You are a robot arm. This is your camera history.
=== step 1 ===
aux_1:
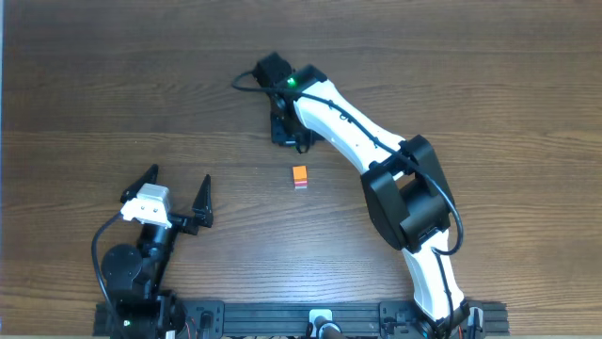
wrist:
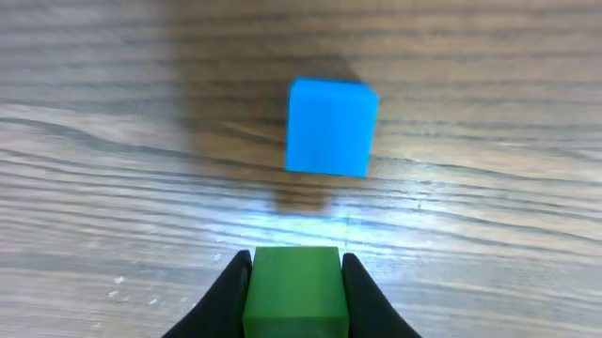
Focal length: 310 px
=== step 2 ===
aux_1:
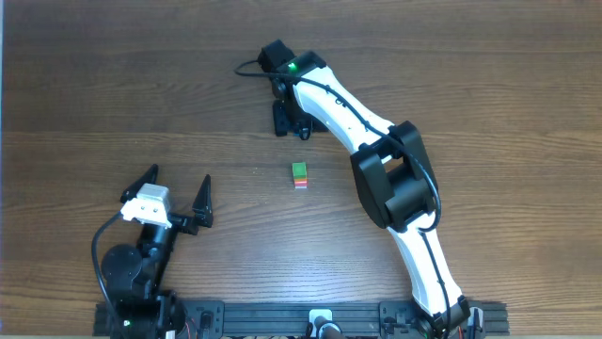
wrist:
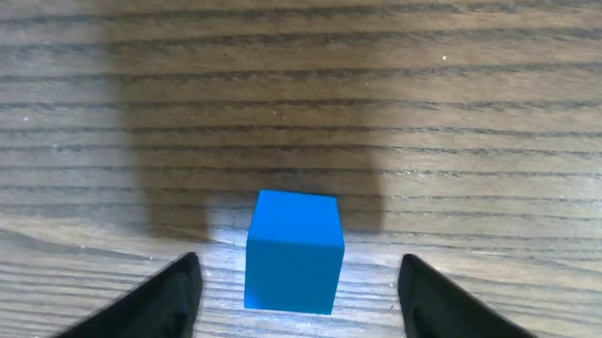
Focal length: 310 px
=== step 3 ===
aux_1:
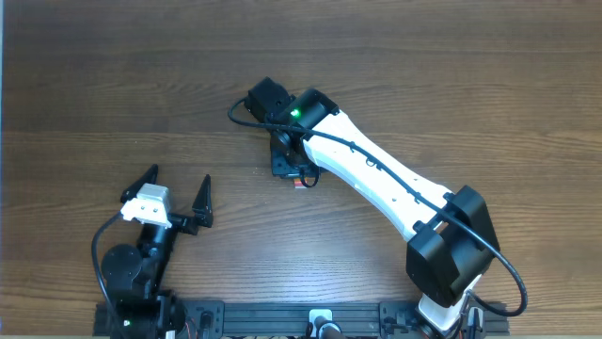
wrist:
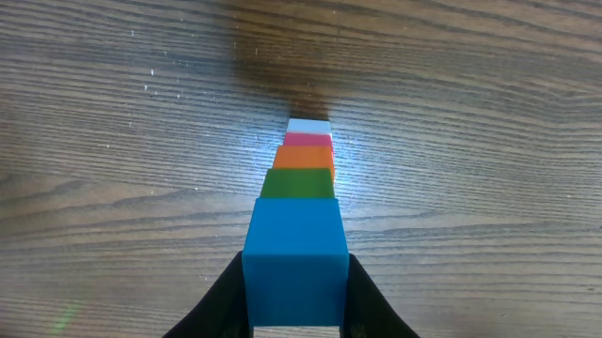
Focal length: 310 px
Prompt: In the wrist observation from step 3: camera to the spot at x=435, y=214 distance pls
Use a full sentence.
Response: The spot at x=435, y=214 appears at a camera distance of 223 mm.

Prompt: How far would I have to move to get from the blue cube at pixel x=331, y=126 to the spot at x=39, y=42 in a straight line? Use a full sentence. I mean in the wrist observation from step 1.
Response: A straight line from the blue cube at pixel x=331, y=126 to the spot at x=39, y=42 would be 114 mm long.

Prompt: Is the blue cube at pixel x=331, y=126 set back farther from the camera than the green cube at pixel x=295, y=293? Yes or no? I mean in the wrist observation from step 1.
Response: yes

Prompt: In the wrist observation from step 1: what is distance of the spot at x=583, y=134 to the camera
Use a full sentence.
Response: The distance from the camera to the spot at x=583, y=134 comes out to 123 mm.

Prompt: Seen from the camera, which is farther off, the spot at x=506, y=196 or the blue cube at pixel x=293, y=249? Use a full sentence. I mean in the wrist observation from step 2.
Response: For the spot at x=506, y=196 versus the blue cube at pixel x=293, y=249, the deeper object is the spot at x=506, y=196.

